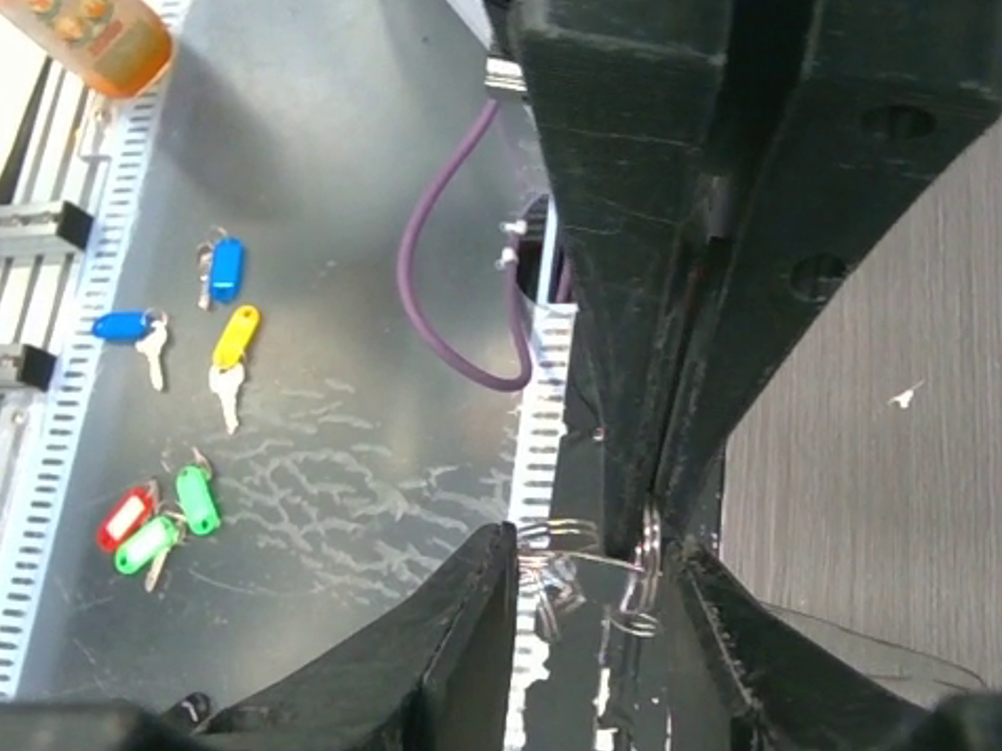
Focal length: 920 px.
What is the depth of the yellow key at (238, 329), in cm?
63.6
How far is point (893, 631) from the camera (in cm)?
48.5
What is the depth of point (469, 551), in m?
0.134
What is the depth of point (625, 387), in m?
0.147
